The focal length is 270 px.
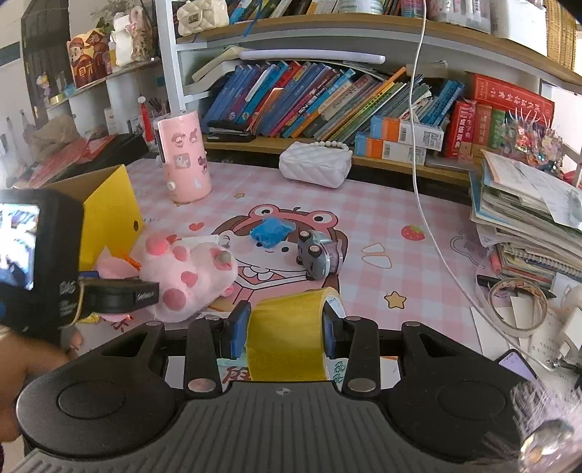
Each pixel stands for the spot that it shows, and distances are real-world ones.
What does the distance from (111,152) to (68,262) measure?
2.438 ft

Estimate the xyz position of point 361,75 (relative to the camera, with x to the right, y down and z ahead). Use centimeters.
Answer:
(17.0, -35.0, 47.8)

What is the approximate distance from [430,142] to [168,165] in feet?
1.577

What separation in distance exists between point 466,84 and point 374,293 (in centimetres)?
50.8

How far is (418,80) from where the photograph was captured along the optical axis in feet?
1.381

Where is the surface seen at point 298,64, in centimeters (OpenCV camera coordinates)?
(3.9, -38.7, 50.4)

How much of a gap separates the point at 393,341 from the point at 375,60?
1.767 feet

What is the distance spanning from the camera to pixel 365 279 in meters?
0.307

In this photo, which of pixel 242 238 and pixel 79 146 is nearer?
pixel 242 238

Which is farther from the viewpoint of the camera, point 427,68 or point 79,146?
point 79,146

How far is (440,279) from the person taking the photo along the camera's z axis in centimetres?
29.4

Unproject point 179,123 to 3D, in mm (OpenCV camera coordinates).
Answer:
(-167, -194, 395)

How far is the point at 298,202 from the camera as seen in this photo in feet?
1.487

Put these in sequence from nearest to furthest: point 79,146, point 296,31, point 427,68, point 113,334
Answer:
point 113,334, point 427,68, point 296,31, point 79,146

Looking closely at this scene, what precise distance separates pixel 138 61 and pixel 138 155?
1.033ft

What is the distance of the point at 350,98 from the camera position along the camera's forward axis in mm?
508

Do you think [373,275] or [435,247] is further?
[435,247]

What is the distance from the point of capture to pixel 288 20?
388mm

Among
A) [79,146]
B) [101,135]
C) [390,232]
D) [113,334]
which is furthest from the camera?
[101,135]

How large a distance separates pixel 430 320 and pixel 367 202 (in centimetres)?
24.5

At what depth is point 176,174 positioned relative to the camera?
0.444 m

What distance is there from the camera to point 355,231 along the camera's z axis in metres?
0.382

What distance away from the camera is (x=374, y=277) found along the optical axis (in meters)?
0.309
